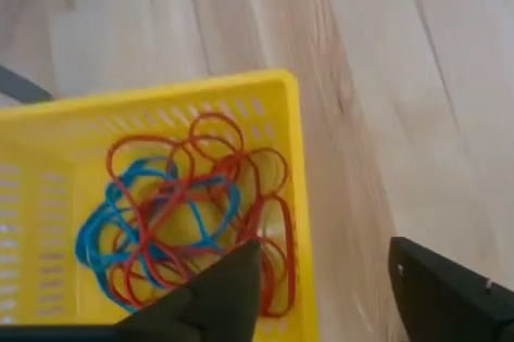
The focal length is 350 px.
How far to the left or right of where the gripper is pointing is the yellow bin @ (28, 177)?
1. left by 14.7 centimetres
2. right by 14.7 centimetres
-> 1
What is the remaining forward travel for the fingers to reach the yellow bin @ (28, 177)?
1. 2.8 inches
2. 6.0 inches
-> 1
